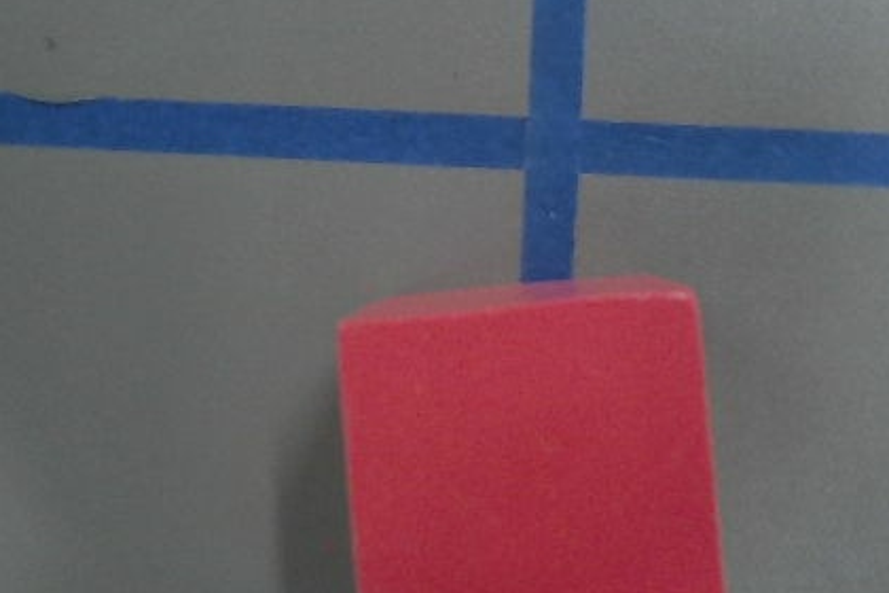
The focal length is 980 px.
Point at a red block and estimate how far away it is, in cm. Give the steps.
Pixel: (532, 445)
Opposite edges: (351, 494), (710, 461)
Apparent size = √((710 - 351)² + (494 - 461)²) = 361 px
Real size ≈ 5.0 cm
Depth = focal length · real size / apparent size = 980 · 5.0 / 361 = 13.6 cm
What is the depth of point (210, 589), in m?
0.186
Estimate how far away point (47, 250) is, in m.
0.187
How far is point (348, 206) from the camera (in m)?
0.185
